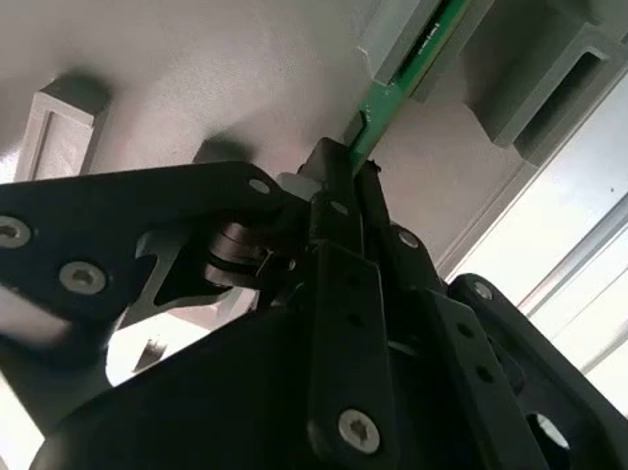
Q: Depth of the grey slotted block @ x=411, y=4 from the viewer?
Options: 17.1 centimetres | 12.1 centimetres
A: 12.1 centimetres
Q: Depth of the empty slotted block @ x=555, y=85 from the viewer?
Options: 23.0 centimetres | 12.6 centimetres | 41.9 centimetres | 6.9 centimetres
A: 12.6 centimetres
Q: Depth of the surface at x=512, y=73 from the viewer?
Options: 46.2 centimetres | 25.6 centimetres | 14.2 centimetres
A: 14.2 centimetres
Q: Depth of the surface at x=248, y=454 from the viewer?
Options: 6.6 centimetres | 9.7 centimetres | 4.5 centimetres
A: 6.6 centimetres
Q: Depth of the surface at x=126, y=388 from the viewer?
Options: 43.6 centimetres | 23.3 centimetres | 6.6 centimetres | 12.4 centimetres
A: 6.6 centimetres
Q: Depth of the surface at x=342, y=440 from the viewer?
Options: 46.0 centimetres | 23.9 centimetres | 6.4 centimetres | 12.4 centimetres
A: 6.4 centimetres
